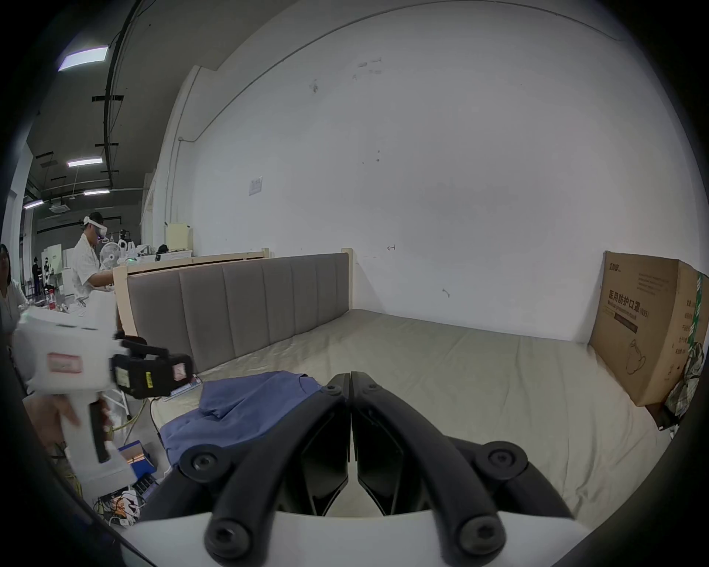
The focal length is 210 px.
Operator: in the picture how much farther away the point at <444, 264> is than the point at <198, 290>
Answer in a sentence.
Robot: The distance from the camera to the point at <444, 264> exceeds that to the point at <198, 290> by 50.2 cm.
Operator: Let me know the depth of the point at <217, 241>. Answer in a sentence.
Robot: The z-distance from the camera to the point at <217, 241> is 227.6 cm.
Operator: How far is the point at <478, 318> from me, looking through this camera? Answer in a sentence.
Robot: The distance between the lens and the point at <478, 318> is 97.2 cm.
Operator: What's the distance to the point at <216, 311> from the camera position? Answer in a sentence.
Robot: The point at <216, 311> lies at roughly 59.4 cm from the camera.
Operator: How far is the point at <387, 230> from me, looking through this camera? Answer in a sentence.
Robot: The distance between the camera and the point at <387, 230> comes out to 118.3 cm.
Operator: Please report the distance between the lens and the point at <452, 316>. Answer in a sentence.
Robot: Relative to the camera, the point at <452, 316> sits at a depth of 104.9 cm.
Operator: How far apart, point to point, are the point at <217, 241> and the point at <198, 290>? Answer in a sentence.
Robot: The vector from the point at <217, 241> to the point at <198, 290> has a length of 221.9 cm.
